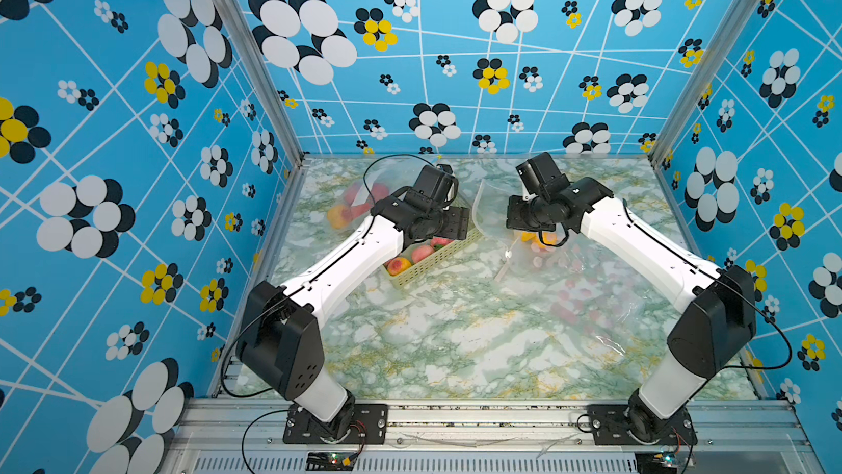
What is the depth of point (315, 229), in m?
1.050
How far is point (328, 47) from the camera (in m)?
0.976
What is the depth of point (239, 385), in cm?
80.8
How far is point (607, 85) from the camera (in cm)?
107.0
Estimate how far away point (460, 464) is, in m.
0.716
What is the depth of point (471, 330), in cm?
88.0
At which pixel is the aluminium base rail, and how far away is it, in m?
(242, 439), 0.687 m
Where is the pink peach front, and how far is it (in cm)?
(420, 252), 94.1 cm
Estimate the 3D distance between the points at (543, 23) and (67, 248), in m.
1.008
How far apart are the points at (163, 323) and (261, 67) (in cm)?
64.5
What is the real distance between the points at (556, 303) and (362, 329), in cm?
47.0
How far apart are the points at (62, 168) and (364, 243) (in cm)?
43.6
